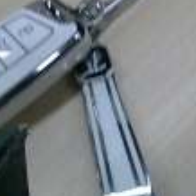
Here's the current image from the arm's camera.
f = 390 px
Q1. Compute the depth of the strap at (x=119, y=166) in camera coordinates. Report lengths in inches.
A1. Approx. 5.3 inches

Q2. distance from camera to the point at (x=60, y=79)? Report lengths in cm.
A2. Approx. 17.6 centimetres

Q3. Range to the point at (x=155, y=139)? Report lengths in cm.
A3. Approx. 15.8 centimetres

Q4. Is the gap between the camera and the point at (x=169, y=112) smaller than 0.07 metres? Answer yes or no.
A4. No

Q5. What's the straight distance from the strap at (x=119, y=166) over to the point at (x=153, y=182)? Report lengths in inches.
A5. Approx. 0.9 inches

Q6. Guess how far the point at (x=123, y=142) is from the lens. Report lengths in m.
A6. Approx. 0.141 metres

